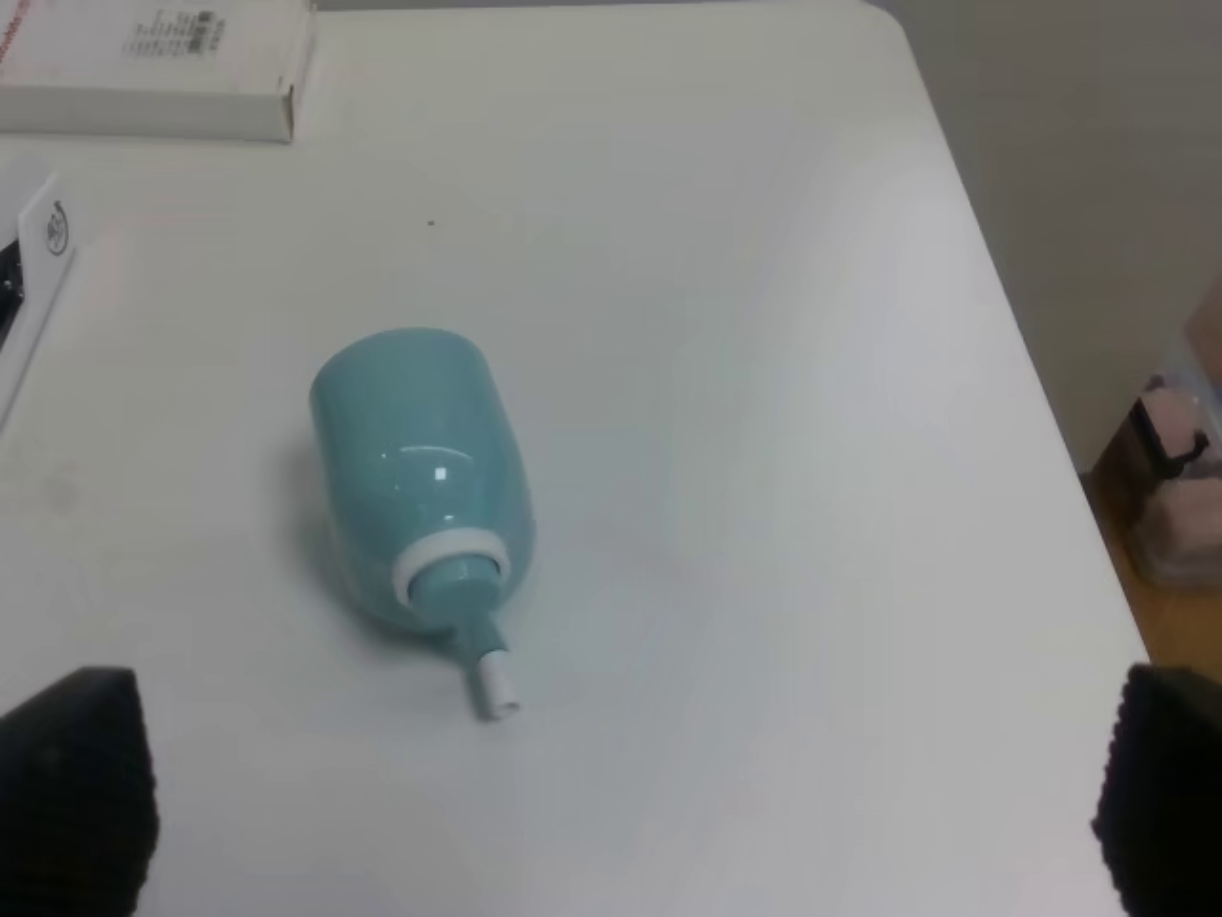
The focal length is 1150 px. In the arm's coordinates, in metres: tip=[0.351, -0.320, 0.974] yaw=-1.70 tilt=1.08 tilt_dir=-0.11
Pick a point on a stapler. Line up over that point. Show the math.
Stapler: pixel (29, 287)
Where the gripper would land: below the image
Offset right in the image ~ -0.245 m
Offset up in the image ~ 0.302 m
Image right, in the arm's axes = (cos(yaw), sin(yaw)) = (cos(-1.70), sin(-1.70)) = (-0.129, -0.992)
Image up, in the arm's axes = (-sin(yaw), cos(yaw)) = (0.992, -0.129)
Move = offset right * image right + offset up * image up = -0.245 * (-0.129, -0.992) + 0.302 * (0.992, -0.129) = (0.331, 0.204) m
New position = tip + move = (0.351, -0.320) + (0.331, 0.204) = (0.682, -0.116) m
Length of the move = sqrt(0.331**2 + 0.204**2) = 0.389 m
Already lined up (within 0.02 m)? 0.389 >= 0.02, so no
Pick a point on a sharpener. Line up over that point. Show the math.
Sharpener: pixel (415, 490)
Where the gripper would land: below the image
Offset right in the image ~ -0.068 m
Offset up in the image ~ 0.160 m
Image right, in the arm's axes = (cos(yaw), sin(yaw)) = (cos(-1.70), sin(-1.70)) = (-0.129, -0.992)
Image up, in the arm's axes = (-sin(yaw), cos(yaw)) = (0.992, -0.129)
Move = offset right * image right + offset up * image up = -0.068 * (-0.129, -0.992) + 0.160 * (0.992, -0.129) = (0.167, 0.047) m
New position = tip + move = (0.351, -0.320) + (0.167, 0.047) = (0.518, -0.273) m
Length of the move = sqrt(0.167**2 + 0.047**2) = 0.173 m
Already lined up (within 0.02 m)? 0.173 >= 0.02, so no
